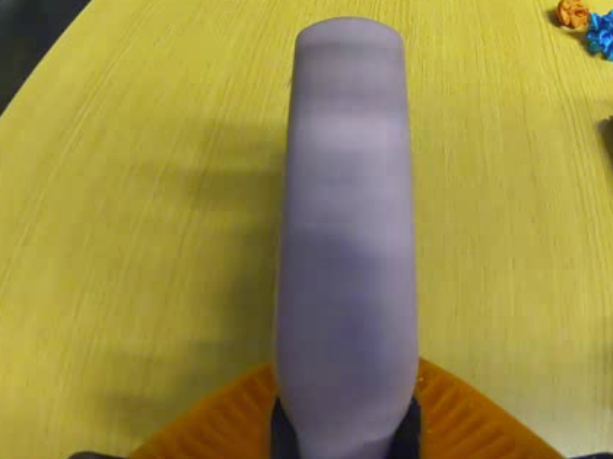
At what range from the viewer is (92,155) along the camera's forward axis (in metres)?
0.274

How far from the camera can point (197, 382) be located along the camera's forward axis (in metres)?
0.207

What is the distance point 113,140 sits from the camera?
0.278 m

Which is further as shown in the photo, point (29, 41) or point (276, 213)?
point (29, 41)

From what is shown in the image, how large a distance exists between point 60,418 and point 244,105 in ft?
0.774

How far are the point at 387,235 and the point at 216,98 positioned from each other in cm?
21.4

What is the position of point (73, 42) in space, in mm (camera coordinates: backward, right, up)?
(-334, -204, 170)

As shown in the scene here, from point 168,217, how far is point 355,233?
16.2 cm

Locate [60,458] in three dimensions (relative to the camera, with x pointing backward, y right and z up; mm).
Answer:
(-189, -125, -140)

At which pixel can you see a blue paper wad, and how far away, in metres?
[607,35], 0.263 metres

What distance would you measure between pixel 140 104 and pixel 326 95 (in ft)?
0.704

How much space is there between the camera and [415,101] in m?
0.271

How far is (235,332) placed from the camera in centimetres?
21.7

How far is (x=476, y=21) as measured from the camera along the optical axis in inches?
11.87

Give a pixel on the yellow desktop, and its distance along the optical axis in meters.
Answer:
(107, 200), 0.258 meters

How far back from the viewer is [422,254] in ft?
0.744

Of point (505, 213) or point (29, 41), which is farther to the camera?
point (29, 41)

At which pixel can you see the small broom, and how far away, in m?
(345, 200), 0.114 m

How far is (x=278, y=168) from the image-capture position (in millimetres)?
257
